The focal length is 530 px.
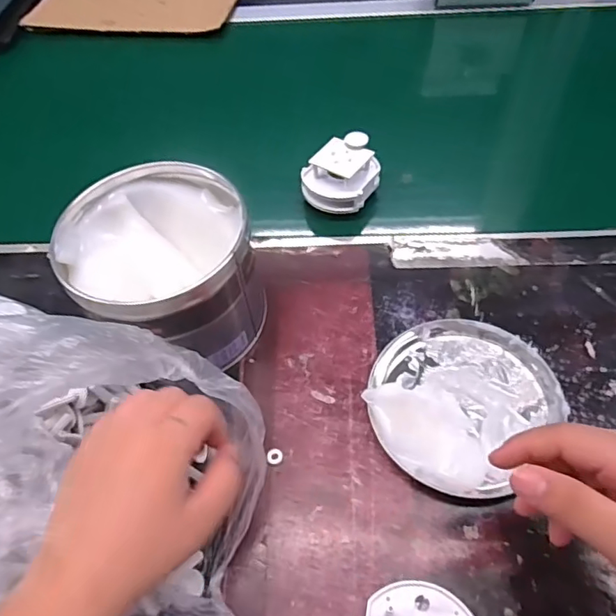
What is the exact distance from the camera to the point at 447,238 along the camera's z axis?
0.468 m

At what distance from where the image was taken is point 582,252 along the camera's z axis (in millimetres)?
448

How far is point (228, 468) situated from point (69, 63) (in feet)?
2.523

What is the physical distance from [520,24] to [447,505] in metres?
0.667

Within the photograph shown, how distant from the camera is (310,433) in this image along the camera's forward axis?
1.204ft

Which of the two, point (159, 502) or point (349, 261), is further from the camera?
point (349, 261)

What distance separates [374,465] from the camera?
35.2 cm

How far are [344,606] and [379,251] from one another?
27.3 cm

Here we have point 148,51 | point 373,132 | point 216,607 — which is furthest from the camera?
point 373,132

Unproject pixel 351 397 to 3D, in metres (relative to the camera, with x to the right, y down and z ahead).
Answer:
(0.031, 0.065, 0.382)

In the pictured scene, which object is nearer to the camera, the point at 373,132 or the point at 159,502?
the point at 159,502

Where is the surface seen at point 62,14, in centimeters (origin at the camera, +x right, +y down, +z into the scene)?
(-33.6, -40.1, 73.9)

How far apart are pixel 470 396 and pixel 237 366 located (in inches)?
6.74

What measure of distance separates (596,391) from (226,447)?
26.0 cm

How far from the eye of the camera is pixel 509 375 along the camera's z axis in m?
0.384

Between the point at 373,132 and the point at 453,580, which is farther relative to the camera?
the point at 373,132

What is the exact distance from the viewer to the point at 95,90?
847mm

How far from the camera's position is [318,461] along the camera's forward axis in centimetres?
35.5

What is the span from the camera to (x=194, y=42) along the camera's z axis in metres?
0.727

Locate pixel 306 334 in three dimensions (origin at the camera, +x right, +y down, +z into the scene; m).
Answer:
(-0.001, 0.021, 0.414)

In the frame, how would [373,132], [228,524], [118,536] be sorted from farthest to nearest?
[373,132] → [228,524] → [118,536]

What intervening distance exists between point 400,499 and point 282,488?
0.076 metres

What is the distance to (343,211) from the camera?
1.581 feet
